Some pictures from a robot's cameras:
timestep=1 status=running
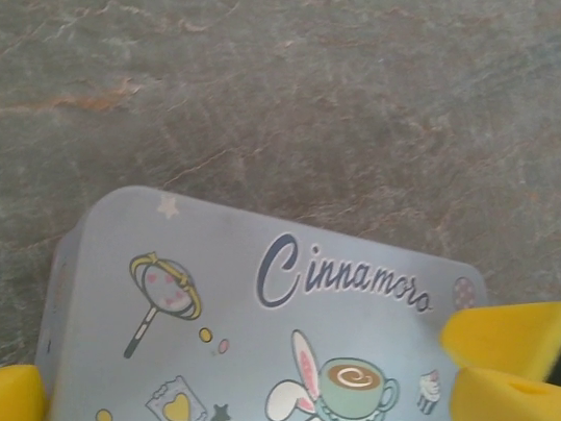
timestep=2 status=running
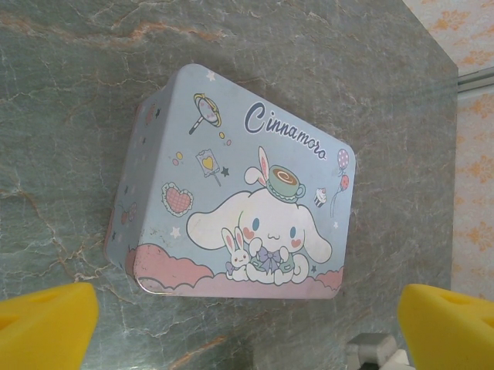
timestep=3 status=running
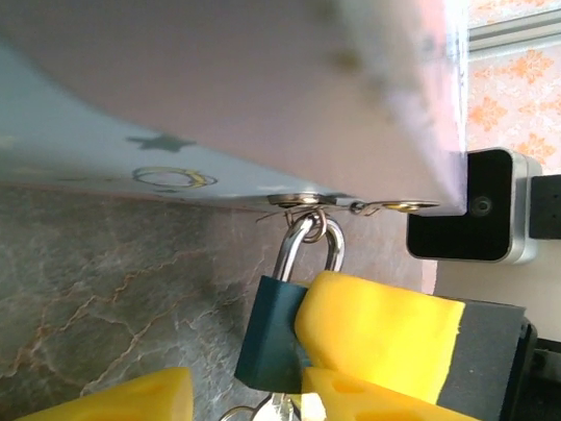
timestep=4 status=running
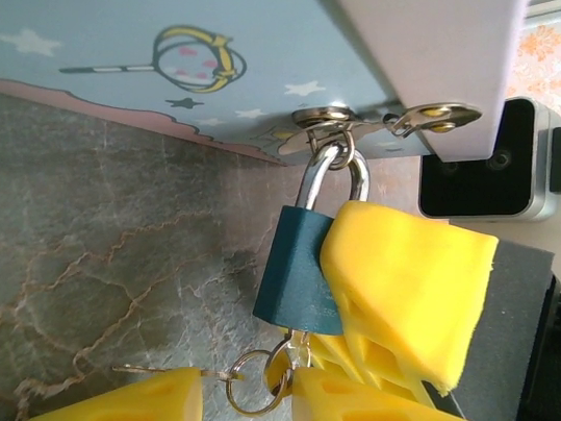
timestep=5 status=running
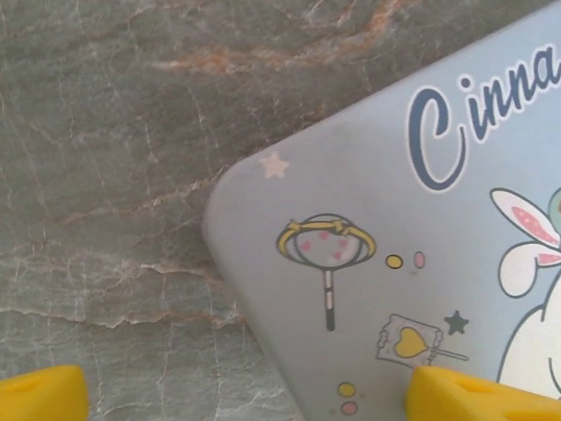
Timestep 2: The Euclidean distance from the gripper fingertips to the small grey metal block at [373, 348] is 5.6 in.
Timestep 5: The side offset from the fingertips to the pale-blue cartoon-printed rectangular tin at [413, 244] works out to 1.7 in right.
